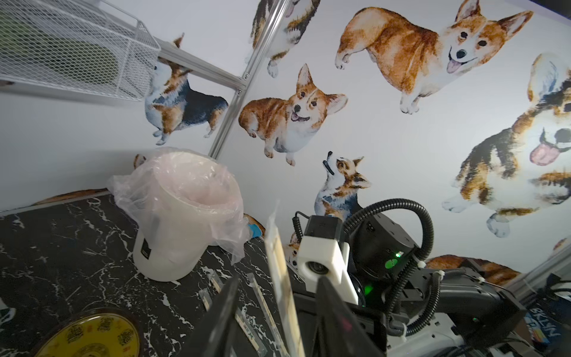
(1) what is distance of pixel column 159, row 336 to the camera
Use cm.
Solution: Approximately 39.4 cm.
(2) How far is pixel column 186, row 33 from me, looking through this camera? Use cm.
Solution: I'd say 52.6 cm.
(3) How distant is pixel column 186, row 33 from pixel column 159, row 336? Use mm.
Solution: 662 mm or so.
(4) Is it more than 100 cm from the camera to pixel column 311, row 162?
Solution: No
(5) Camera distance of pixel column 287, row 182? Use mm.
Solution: Pixel column 287, row 182 sits about 789 mm away.
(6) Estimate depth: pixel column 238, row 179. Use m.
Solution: 0.890 m or so.
